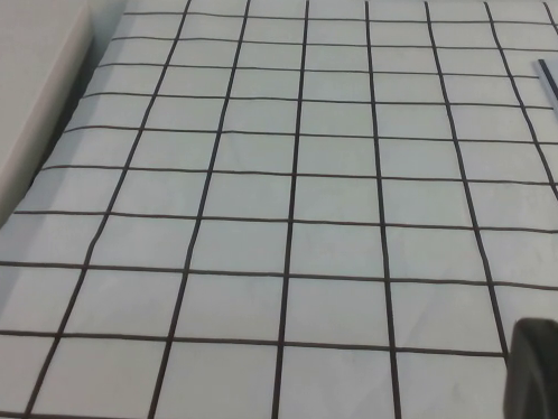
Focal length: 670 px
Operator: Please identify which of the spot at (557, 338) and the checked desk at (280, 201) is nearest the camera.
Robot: spot at (557, 338)
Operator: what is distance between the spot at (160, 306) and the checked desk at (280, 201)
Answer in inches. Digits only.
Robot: 3.7
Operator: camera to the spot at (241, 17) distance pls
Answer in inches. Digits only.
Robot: 22.0
